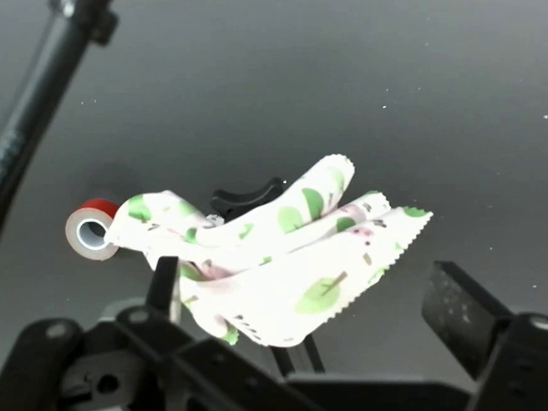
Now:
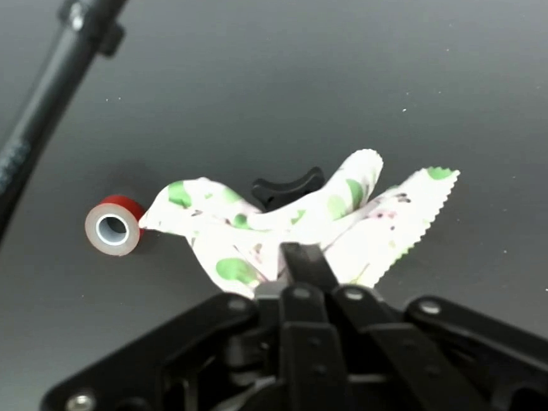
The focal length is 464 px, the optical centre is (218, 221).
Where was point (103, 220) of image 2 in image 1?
[84, 225]
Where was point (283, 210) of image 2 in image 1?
[230, 225]
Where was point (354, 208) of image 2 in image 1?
[313, 218]
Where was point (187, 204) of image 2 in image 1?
[146, 218]
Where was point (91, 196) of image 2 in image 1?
[73, 199]
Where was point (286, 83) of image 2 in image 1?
[262, 83]
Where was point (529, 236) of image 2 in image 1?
[515, 234]
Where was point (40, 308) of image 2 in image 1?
[26, 312]
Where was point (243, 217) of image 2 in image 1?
[193, 231]
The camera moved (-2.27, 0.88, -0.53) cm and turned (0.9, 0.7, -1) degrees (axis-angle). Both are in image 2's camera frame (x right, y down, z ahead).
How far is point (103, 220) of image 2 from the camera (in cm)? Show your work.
Same point in image 1: (84, 225)
Lens distortion: small
With the camera's turn undone = (84, 225) rotated by (-0.9, -0.7, 1) degrees = (78, 230)
Parallax in x = 78 − 103 = -25 px
Pixels from centre = 78 − 218 = -140 px
Depth = (focal length × move right − pixels from centre × move ahead) ÷ parallax = (464 × (-2.27) − (-140) × (-0.53)) ÷ (-25) = (-1053.28 − 74.2) ÷ (-25) = -1127.48 ÷ (-25) = 45.1 cm
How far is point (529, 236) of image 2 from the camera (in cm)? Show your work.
Same point in image 1: (515, 234)
Lens distortion: small
With the camera's turn undone = (515, 234) rotated by (-0.9, -0.7, 1) degrees = (507, 246)
Parallax in x = 507 − 529 = -22 px
Pixels from centre = 507 − 218 = 289 px
Depth = (focal length × move right − pixels from centre × move ahead) ÷ parallax = (464 × (-2.27) − 289 × (-0.53)) ÷ (-22) = (-1053.28 − (-153.17)) ÷ (-22) = -900.11 ÷ (-22) = 40.9 cm
